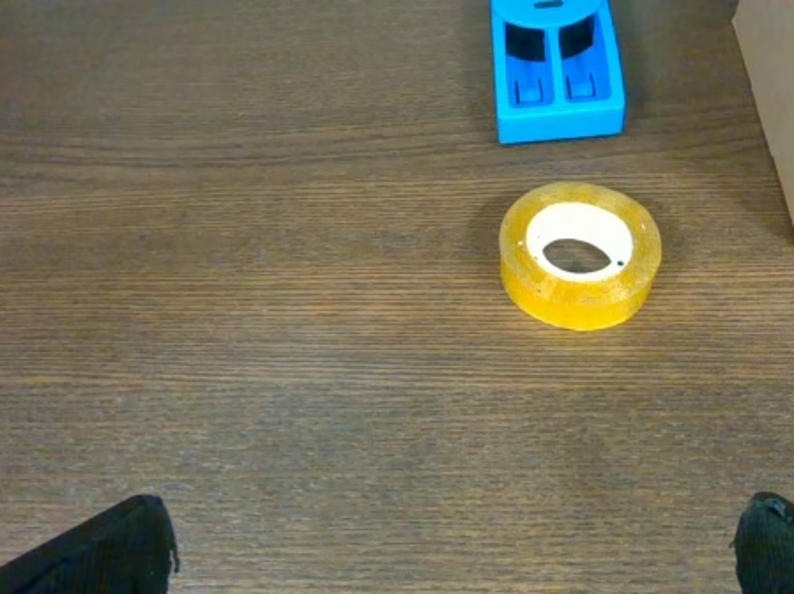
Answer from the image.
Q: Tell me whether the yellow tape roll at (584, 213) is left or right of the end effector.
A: right
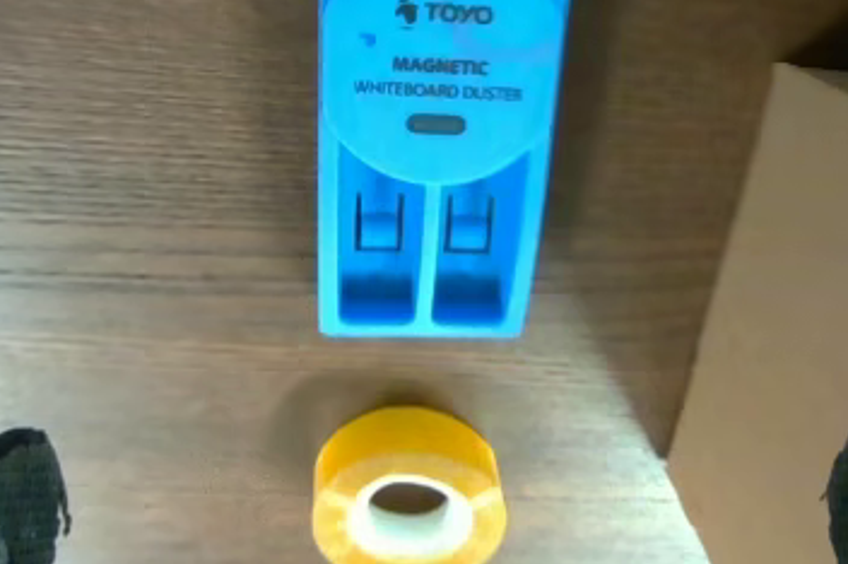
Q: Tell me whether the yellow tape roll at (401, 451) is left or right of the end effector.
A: left
